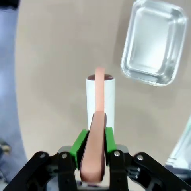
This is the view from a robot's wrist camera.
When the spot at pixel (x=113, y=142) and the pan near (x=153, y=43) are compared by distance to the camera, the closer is the spot at pixel (x=113, y=142).
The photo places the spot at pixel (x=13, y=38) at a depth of 124.8cm.
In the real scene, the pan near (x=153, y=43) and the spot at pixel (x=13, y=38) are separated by 143.6cm, point to point.
